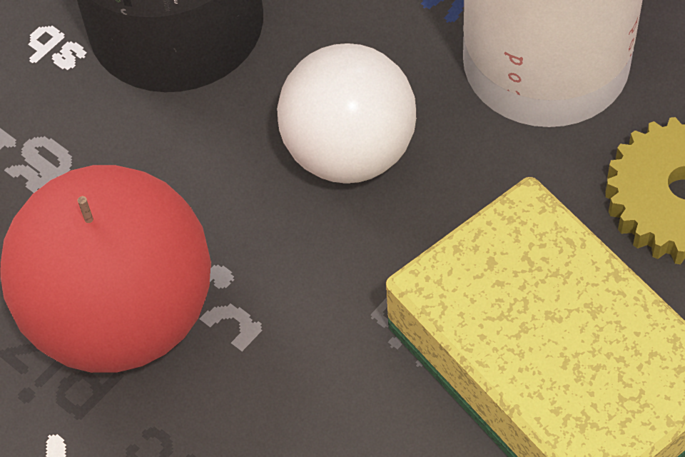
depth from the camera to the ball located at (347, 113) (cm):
47.8
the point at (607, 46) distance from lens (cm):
48.9
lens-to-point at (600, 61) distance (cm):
49.4
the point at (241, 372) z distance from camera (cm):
47.9
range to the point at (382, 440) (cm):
46.6
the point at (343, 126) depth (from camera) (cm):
47.8
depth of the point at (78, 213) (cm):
44.5
